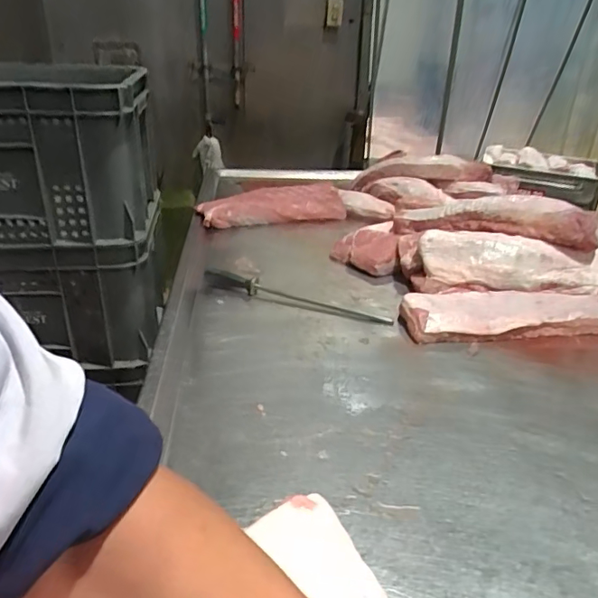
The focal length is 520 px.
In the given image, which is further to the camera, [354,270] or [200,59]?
[200,59]

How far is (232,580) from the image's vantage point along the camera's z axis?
276mm

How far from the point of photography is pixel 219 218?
4.785 ft

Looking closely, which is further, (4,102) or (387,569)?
(4,102)

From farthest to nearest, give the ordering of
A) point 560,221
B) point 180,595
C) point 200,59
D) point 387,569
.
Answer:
point 200,59 > point 560,221 > point 387,569 > point 180,595

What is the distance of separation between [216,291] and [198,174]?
1752 mm

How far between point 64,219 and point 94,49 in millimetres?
1753

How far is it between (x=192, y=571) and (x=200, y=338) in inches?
26.95

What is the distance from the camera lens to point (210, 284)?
1136 millimetres

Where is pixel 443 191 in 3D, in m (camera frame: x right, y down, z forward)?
(0.442, -0.329, 1.603)

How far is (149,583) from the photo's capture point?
10.18 inches

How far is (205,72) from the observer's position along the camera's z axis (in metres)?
2.49

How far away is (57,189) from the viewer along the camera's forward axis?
2.669 feet

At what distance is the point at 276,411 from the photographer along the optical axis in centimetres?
78.0

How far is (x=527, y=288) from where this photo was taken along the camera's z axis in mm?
1097

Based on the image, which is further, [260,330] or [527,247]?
[527,247]

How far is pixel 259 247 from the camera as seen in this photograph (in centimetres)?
140.8

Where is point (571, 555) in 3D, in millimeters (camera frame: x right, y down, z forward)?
(302, 284, 580)

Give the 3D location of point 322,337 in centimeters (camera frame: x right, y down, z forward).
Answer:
(4.3, 7.2, 97.4)

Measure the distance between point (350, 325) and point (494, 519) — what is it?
480mm

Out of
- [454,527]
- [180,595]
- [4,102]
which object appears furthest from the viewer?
[4,102]

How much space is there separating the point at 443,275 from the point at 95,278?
2.274 ft

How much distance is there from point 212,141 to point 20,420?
97.03 inches
